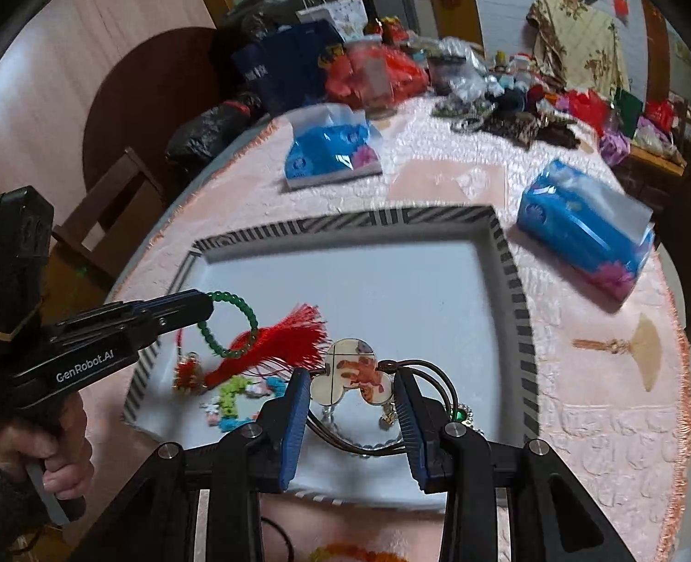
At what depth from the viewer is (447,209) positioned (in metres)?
0.23

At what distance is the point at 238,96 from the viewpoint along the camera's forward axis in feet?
2.79

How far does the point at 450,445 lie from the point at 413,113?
0.57 m

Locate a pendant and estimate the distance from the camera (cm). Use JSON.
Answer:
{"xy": [352, 378], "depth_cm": 11.9}

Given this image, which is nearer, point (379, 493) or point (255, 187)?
point (379, 493)

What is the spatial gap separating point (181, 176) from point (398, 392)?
2.946ft

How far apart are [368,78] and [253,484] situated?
2.014 ft

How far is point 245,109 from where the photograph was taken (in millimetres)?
831

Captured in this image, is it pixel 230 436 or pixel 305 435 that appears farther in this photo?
pixel 305 435

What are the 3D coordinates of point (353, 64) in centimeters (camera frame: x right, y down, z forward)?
(1.4, -43.4, 44.5)

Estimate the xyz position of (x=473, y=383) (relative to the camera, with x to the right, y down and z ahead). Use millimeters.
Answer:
(86, 67, 168)

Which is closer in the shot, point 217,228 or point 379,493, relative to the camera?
point 379,493

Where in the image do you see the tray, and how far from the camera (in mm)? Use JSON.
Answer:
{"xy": [512, 281], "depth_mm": 179}

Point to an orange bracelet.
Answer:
[361,558]

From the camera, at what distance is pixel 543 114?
317mm

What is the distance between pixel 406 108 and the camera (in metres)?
0.50

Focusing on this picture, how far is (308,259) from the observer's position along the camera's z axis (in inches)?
11.07

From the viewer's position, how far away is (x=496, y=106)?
1.186ft

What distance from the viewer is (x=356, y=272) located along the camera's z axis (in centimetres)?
25.4

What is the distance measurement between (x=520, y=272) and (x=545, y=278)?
2.5 cm

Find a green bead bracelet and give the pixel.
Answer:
(229,324)
